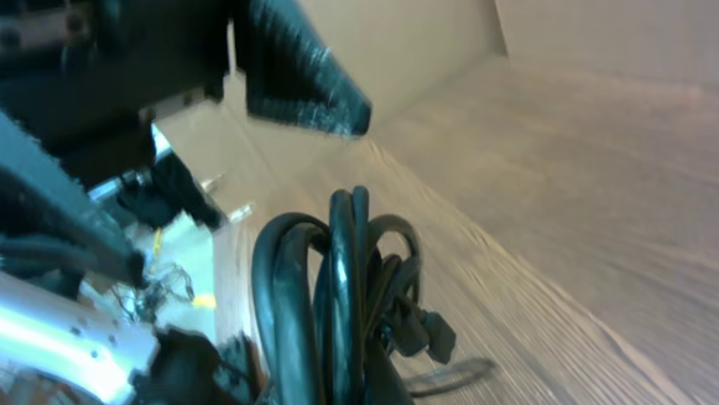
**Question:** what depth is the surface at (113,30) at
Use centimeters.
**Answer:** Its depth is about 13.8 centimeters.

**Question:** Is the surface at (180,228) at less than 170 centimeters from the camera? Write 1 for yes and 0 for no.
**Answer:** 0

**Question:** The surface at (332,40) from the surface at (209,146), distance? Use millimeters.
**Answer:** Somewhere around 353 millimeters.

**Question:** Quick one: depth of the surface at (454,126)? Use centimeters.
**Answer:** About 80.4 centimeters.

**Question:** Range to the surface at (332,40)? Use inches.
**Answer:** About 34.3 inches.

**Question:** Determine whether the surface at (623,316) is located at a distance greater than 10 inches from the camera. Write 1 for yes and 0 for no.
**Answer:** 1

